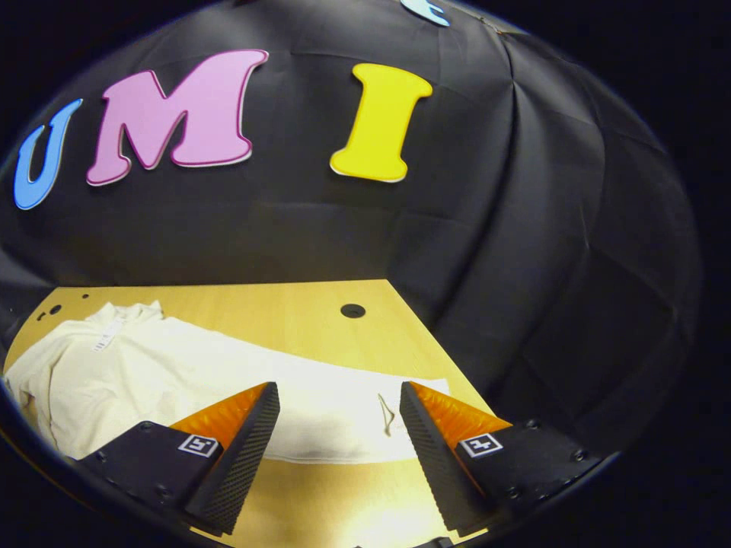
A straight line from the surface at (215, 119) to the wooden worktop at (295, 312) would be 46.6cm long.
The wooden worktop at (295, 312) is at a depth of 47.5cm.
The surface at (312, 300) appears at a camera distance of 52.6cm.
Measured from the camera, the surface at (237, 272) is 52.5cm away.
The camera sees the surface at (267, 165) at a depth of 39.6cm.
